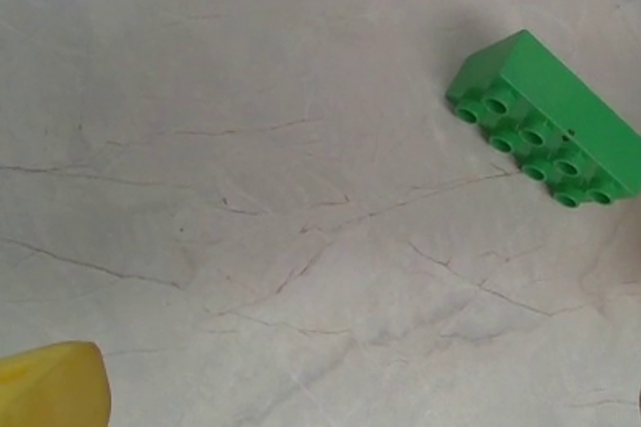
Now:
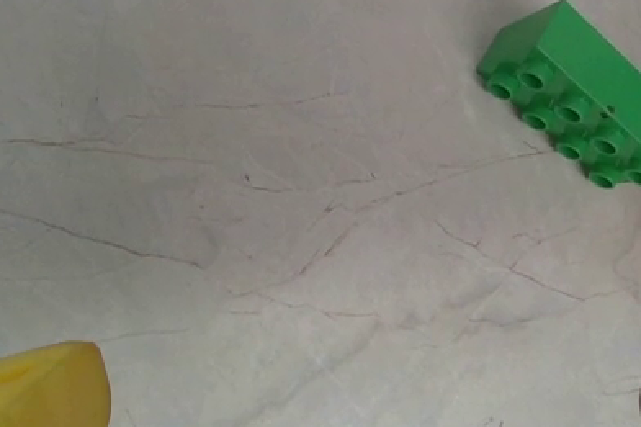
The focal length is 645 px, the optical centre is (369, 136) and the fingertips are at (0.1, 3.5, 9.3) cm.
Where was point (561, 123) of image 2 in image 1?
[525, 145]
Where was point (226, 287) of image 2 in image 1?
[204, 306]
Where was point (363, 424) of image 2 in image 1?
out of view
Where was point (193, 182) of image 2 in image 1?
[173, 206]
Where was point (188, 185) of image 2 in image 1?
[168, 209]
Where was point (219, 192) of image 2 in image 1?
[198, 215]
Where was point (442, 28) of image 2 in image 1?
[412, 56]
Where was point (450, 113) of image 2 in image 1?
[420, 137]
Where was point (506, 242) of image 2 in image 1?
[475, 261]
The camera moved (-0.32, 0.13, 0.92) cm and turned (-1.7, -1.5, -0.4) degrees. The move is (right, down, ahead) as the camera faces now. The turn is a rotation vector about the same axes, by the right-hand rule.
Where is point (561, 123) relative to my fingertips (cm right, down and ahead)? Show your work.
Same point in image 1: (525, 145)
Lens distortion: small
With the camera's turn undone = (525, 145) rotated by (1.7, 1.5, 0.4) degrees = (543, 127)
Disparity in x = 543 - 561 = -18 px
Pixels from centre = 543 - 369 = 174 px
Depth = (focal length * move right - pixels from centre * move ahead) / disparity = (645 * (-0.32) - 174 * 0.92) / (-18) = (-206.4 - 160.08) / (-18) = -366.48 / (-18) = 20.4 cm
Right of the camera = (x - centre x) * depth / focal length = (561 - 369) * 20.4 / 645 = 6.1 cm
Down from the camera = (y - centre y) * depth / focal length = (123 - 136) * 20.4 / 645 = -0.4 cm
Offset = (right, down, depth) - fingertips = (6.1, -0.4, 20.4) - (0.1, 3.5, 9.3) = (6.0, -3.9, 11.1) cm
Between the fingers? no
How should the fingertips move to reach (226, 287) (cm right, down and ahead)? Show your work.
Same point in image 1: (204, 306)
Lens distortion: small
With the camera's turn undone = (204, 306) rotated by (1.7, 1.5, 0.4) degrees = (222, 284)
Disparity in x = 222 - 226 = -4 px, too small to triangulate
Depth by eye ≈ 16.8 cm
Right of the camera = (x - centre x) * depth / focal length = (226 - 369) * 16.8 / 645 = -3.7 cm
Down from the camera = (y - centre y) * depth / focal length = (287 - 136) * 16.8 / 645 = 3.9 cm
Offset = (right, down, depth) - fingertips = (-3.7, 3.9, 16.8) - (0.1, 3.5, 9.3) = (-3.8, 0.4, 7.5) cm
Between the fingers? no
